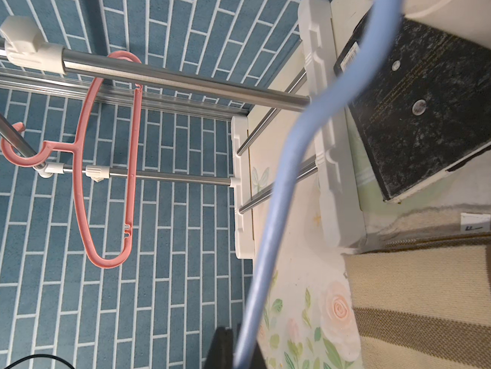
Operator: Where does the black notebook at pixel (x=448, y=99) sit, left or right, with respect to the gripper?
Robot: right
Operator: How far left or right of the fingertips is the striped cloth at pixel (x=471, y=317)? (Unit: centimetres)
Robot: 19.5 centimetres right
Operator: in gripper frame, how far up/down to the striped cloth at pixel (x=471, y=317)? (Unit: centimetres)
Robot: 8.8 centimetres down
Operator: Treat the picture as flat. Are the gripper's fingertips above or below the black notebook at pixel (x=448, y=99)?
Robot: below
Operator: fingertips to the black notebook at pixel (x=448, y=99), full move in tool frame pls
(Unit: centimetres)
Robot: 20.6 centimetres right, 5.3 centimetres up and 18.9 centimetres forward
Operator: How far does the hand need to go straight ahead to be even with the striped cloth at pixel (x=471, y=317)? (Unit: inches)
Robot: approx. 3.1 inches
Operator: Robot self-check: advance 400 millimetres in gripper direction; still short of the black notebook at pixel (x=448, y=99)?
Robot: no
